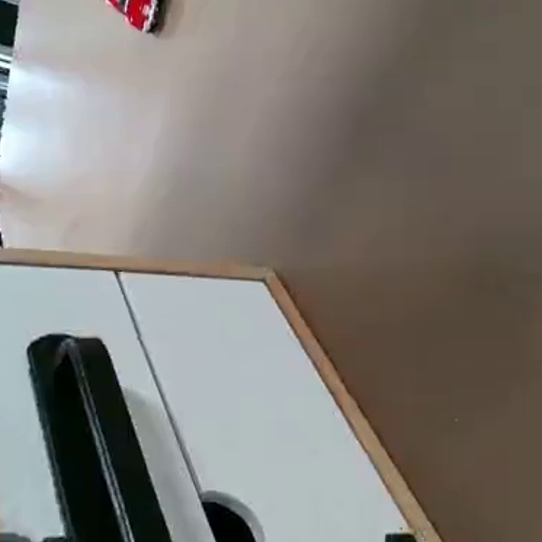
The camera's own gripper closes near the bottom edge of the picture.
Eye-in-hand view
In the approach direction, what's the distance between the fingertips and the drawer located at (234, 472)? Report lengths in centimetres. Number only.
9.2
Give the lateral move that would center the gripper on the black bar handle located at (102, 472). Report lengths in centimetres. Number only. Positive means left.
4.9
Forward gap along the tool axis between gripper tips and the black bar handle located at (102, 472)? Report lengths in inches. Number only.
1.6
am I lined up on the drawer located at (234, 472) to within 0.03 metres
Yes
